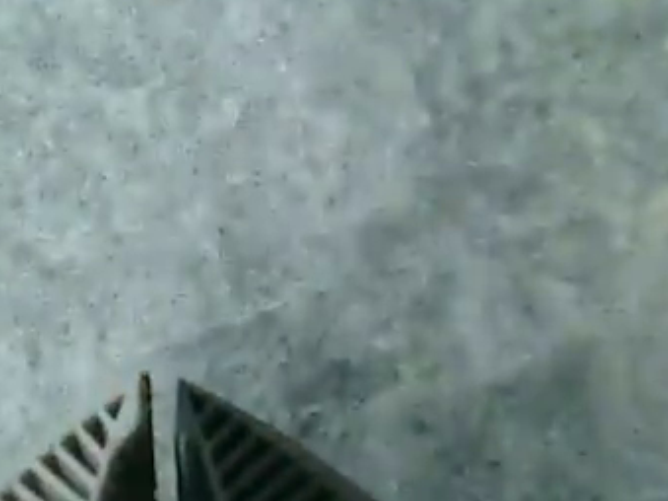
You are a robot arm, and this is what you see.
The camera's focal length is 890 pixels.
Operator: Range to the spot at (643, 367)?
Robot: Depth: 14.1 centimetres.
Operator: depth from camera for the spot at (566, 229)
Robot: About 14.4 centimetres.
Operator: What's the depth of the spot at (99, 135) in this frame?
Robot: Depth: 14.1 centimetres.
